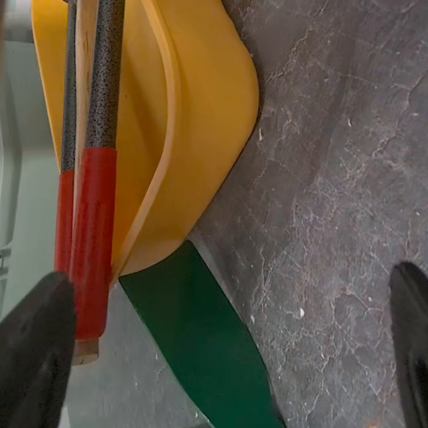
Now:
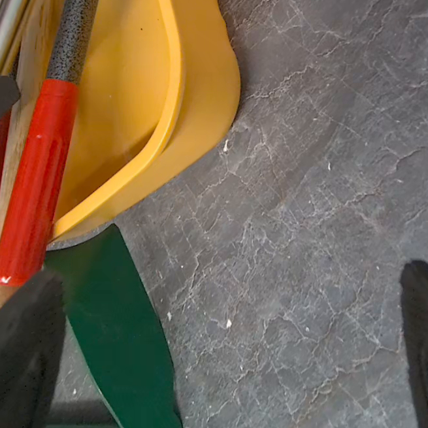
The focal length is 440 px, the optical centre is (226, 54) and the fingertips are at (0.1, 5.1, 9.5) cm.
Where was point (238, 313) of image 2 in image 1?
[307, 300]
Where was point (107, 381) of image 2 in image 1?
[199, 392]
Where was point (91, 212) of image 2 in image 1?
[139, 235]
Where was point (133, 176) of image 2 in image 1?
[157, 192]
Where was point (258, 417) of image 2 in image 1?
[348, 405]
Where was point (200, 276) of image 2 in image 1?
[268, 271]
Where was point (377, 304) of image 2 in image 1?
[427, 253]
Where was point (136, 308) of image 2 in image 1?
[225, 319]
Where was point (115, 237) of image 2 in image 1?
[194, 255]
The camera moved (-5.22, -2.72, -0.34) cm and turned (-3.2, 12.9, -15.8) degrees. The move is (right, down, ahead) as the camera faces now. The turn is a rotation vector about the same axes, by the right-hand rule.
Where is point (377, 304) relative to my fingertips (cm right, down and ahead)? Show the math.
In image 1: (427, 253)
Lens distortion: small
Corrected for the turn = (427, 253) rotated by (3.2, -12.9, 15.8) degrees = (263, 244)
Disparity in x = 263 - 377 = -114 px
Pixels from centre = 263 - 226 = 37 px
Depth = (focal length · move right - pixels from centre · move ahead) / disparity = (440 · (-5.22) - 37 · (-0.34)) / (-114) = (-2296.8 - (-12.58)) / (-114) = -2284.22 / (-114) = 20.0 cm
Right of the camera ≈ 6.9 cm
Down from the camera ≈ 10.6 cm
From the fingertips = (right, down, depth) - fingertips = (6.9, 10.6, 20.0) - (0.1, 5.1, 9.5) = (6.8, 5.5, 10.5) cm
If I closed now, would that point be between the fingertips? no
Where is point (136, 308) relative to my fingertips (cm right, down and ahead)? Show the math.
In image 1: (225, 319)
Lens distortion: small
Corrected for the turn = (225, 319) rotated by (3.2, -12.9, 15.8) degrees = (56, 274)
Disparity in x = 56 - 136 = -80 px
Pixels from centre = 56 - 226 = -170 px
Depth = (focal length · move right - pixels from centre · move ahead) / disparity = (440 · (-5.22) - (-170) · (-0.34)) / (-80) = (-2296.8 - 57.8) / (-80) = -2354.6 / (-80) = 29.4 cm
Right of the camera ≈ -6.0 cm
Down from the camera ≈ 15.8 cm
From the fingertips = (right, down, depth) - fingertips = (-6.0, 15.8, 29.4) - (0.1, 5.1, 9.5) = (-6.1, 10.7, 19.9) cm
If I closed now, would that point be between the fingertips? no
